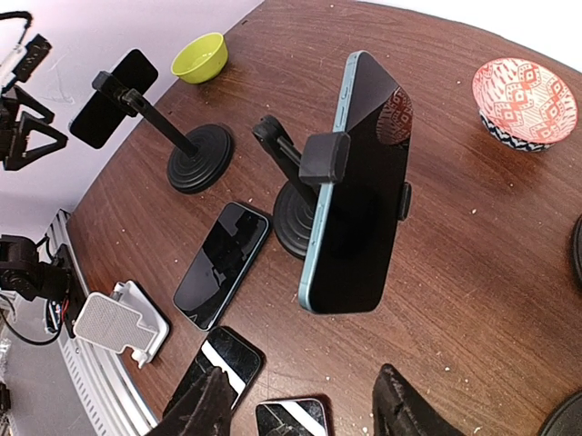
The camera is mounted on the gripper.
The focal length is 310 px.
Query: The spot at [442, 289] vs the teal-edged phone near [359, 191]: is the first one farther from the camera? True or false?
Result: true
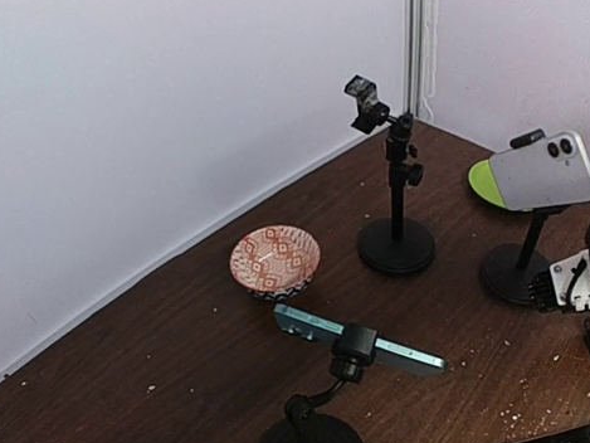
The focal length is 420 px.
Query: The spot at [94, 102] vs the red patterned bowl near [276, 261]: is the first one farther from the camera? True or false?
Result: false
